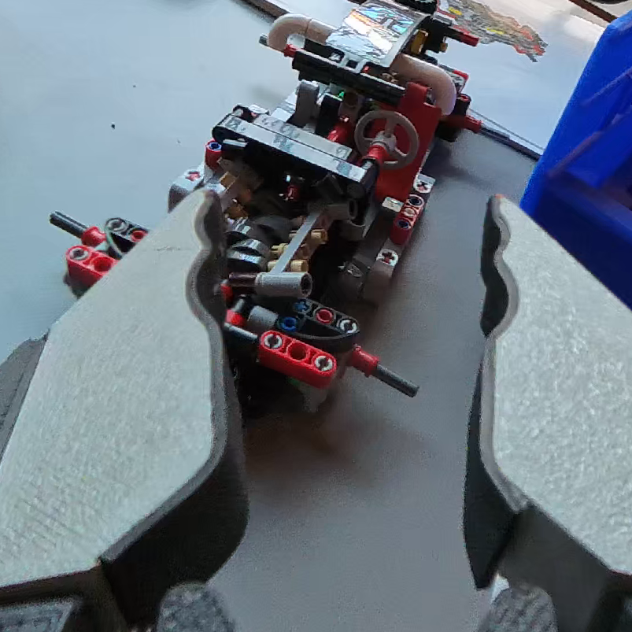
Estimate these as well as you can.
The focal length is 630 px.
Question: How far does the camera sit from the point at column 90, row 308? Round it.
Answer: ~10cm

Question: How far does the camera sit from the point at column 242, row 28? Round it.
Answer: ~35cm

Question: How far does the camera sit from the point at column 559, row 329? Round it.
Answer: ~9cm

Question: How far does the camera sit from the point at column 233, row 507? Round it.
Answer: ~8cm

Question: How far does the camera sit from the point at column 623, row 157? Round it.
Answer: ~33cm

Question: How far does the camera sit from the point at column 390, row 599? Round it.
Answer: ~17cm

Question: please estimate depth for the point at column 15, row 552
Round it.
Answer: ~7cm

